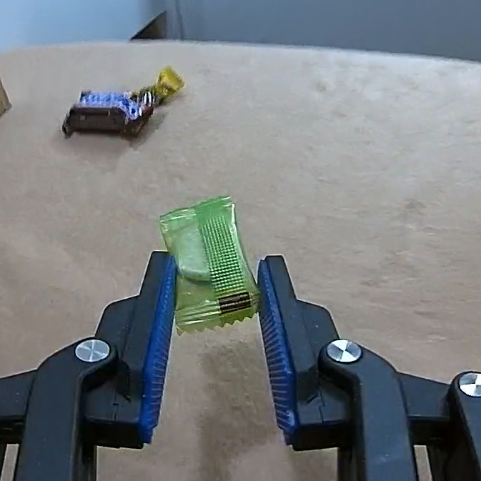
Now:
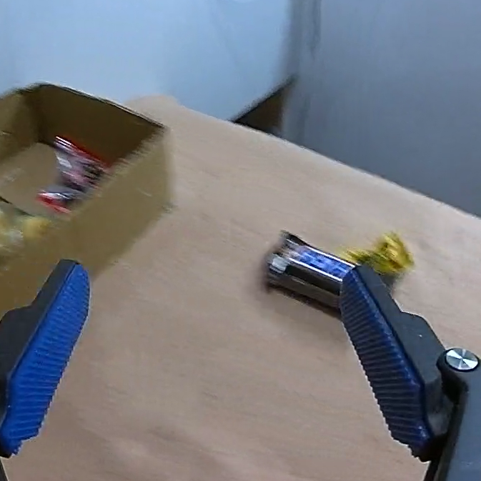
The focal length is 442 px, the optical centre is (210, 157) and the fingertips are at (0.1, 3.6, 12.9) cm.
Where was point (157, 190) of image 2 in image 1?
out of view
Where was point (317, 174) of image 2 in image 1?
[128, 53]
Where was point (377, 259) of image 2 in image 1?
[154, 89]
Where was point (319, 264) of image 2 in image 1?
[96, 100]
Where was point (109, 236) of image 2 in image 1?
out of view
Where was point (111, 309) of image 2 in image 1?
out of view
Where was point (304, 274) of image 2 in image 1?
[85, 111]
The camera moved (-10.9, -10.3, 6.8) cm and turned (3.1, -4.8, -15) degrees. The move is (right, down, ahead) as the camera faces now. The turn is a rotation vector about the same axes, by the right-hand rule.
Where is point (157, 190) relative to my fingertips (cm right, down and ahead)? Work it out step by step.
In image 1: out of view, so can't triangulate
Estimated depth ≈ 29.6 cm
Right of the camera = (x − centre x) × depth / focal length = (157 − 210) × 29.6 / 442 = -3.5 cm
Down from the camera = (y − centre y) × depth / focal length = (190 − 157) × 29.6 / 442 = 2.2 cm
Offset = (right, down, depth) − fingertips = (-3.5, 2.2, 29.6) − (0.1, 3.6, 12.9) = (-3.6, -1.4, 16.7) cm
Would closing now pinch that exact spot? no
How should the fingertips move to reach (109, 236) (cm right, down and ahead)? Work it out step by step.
In image 1: out of view, so can't triangulate
Estimated depth ≈ 26.4 cm
Right of the camera ≈ -6.2 cm
Down from the camera ≈ 4.9 cm
Offset = (right, down, depth) − fingertips = (-6.2, 4.9, 26.4) − (0.1, 3.6, 12.9) = (-6.3, 1.3, 13.5) cm
Would closing now pinch that exact spot? no
